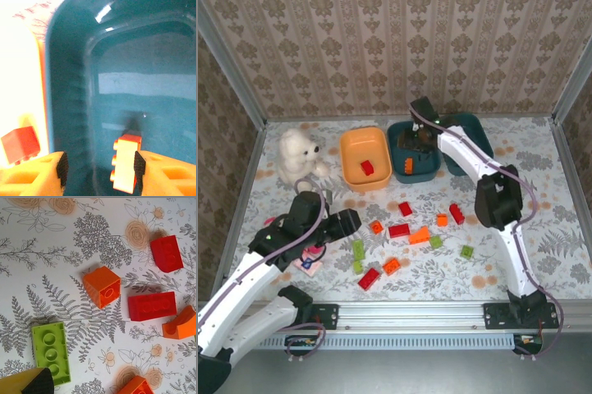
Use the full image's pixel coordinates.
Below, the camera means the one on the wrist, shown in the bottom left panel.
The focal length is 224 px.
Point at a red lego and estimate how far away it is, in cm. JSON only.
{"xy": [152, 306], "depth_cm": 28.5}
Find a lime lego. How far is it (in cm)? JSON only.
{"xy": [51, 351], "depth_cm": 22.6}
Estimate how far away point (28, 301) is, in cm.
22.9
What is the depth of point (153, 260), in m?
0.318
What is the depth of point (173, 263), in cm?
30.8
